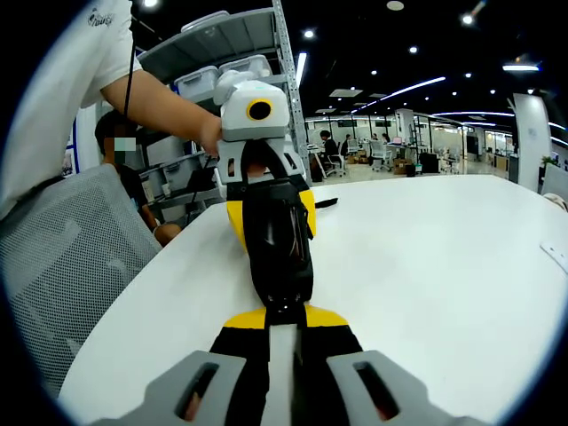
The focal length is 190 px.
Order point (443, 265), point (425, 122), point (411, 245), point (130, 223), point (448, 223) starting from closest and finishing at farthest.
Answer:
point (443, 265), point (411, 245), point (448, 223), point (130, 223), point (425, 122)

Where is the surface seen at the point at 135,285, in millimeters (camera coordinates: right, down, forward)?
(-190, 83, 167)

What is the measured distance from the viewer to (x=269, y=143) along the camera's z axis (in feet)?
0.66

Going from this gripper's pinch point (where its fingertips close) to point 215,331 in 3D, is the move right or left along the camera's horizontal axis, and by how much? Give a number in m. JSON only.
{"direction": "left", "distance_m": 0.057}

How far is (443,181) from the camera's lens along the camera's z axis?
39.4cm

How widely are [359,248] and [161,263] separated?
10.04 inches

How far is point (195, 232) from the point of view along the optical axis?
1.014 ft

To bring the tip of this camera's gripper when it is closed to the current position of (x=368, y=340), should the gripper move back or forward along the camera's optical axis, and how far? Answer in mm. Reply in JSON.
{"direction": "back", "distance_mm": 36}

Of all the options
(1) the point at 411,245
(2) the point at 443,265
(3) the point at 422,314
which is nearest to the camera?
(3) the point at 422,314

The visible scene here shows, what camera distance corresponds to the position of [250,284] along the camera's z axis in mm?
162

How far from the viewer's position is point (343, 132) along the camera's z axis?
5.19m

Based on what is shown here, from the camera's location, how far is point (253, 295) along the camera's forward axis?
0.484ft

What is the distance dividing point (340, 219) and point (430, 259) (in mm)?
145

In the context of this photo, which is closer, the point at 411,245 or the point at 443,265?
the point at 443,265

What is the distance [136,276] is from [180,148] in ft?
8.04

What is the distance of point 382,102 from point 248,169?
21.559 feet

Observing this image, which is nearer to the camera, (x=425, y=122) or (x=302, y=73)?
(x=302, y=73)

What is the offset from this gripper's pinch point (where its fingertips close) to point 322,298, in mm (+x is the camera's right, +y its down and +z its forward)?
(23, -1, 8)

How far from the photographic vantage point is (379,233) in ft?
0.68

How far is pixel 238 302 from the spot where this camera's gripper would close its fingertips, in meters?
0.05

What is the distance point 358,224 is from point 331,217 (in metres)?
0.05

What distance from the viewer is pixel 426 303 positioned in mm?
99

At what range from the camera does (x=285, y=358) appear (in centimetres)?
8.9

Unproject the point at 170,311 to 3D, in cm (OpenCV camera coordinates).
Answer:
(-10.4, 8.3, 13.0)

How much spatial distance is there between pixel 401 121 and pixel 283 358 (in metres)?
6.34

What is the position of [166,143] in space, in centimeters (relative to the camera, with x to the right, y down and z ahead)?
(-145.4, -91.3, 178.8)
